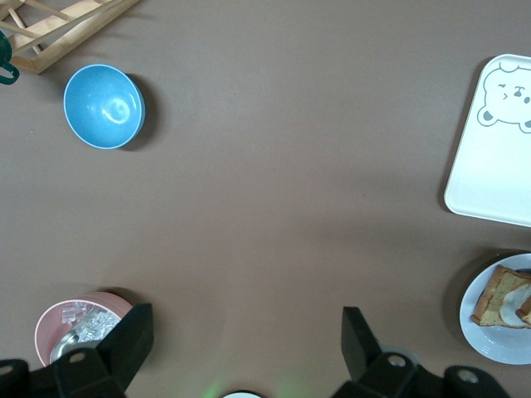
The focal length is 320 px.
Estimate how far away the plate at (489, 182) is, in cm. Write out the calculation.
Real span ≈ 26.3 cm
Opposite edges: (487, 63), (487, 219)
Span in pixels = 219 - 63 = 156 px
Distance = focal length · real span / span in pixels = 320 · 26.3 / 156 = 53.9 cm
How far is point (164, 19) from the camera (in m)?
0.539
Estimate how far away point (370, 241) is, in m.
0.597
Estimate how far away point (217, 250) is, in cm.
62.2
